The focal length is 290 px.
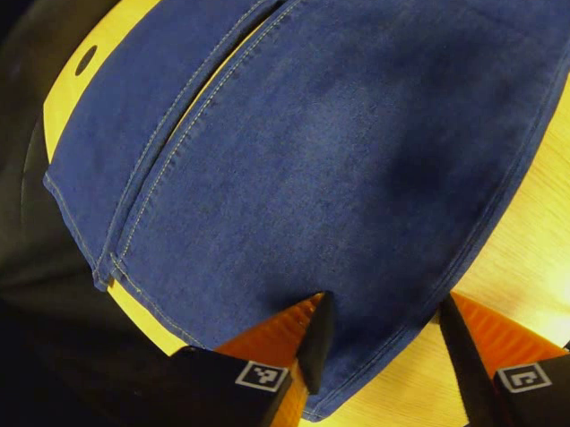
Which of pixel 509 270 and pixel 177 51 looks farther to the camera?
pixel 177 51

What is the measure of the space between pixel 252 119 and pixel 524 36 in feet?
0.530

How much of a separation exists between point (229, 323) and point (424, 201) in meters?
0.128

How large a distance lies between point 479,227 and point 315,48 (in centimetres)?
13.4

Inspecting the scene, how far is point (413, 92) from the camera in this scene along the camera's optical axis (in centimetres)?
11.2

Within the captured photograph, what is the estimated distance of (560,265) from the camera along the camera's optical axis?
0.289 ft

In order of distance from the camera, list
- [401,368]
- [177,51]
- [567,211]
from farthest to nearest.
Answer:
1. [177,51]
2. [401,368]
3. [567,211]

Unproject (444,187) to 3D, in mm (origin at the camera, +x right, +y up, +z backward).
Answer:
(68, 12, -109)

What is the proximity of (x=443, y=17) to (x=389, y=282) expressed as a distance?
0.162 metres

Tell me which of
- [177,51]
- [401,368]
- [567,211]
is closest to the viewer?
[567,211]

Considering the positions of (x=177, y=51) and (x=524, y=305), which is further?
(x=177, y=51)

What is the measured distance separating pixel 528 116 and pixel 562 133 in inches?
0.96

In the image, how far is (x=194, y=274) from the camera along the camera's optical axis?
161mm

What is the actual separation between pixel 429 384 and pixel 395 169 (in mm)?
135

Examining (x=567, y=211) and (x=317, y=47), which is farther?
(x=317, y=47)

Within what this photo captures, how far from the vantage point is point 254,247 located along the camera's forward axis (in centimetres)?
14.3

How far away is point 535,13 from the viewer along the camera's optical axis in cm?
7.8

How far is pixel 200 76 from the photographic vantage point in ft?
0.545

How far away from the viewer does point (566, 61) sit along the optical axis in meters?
0.075

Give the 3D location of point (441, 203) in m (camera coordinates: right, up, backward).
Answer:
(0.066, 0.004, -0.109)

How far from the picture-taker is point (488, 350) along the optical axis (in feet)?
0.220

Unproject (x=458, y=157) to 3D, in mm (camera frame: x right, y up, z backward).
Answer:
(74, 28, -105)

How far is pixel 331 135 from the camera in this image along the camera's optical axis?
128mm
